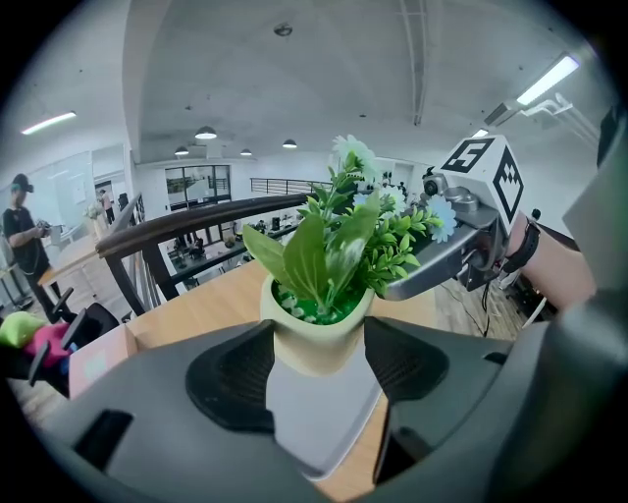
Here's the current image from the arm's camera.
[INFO] camera proximity the surface at [331, 283] vs the surface at [344, 130]: surface at [331, 283]
[INFO] range offset the surface at [396, 166] behind the surface at [418, 291] (inches): 215.1
[INFO] the surface at [442, 291] / the surface at [411, 309] distance (inches): 77.6
[INFO] depth excess of the surface at [442, 291] over the surface at [320, 270] (inches): 64.5
[INFO] the surface at [411, 309] z-depth (inches): 18.6
[INFO] 3D dist the surface at [331, 283] to the surface at [418, 291] (inches): 2.7
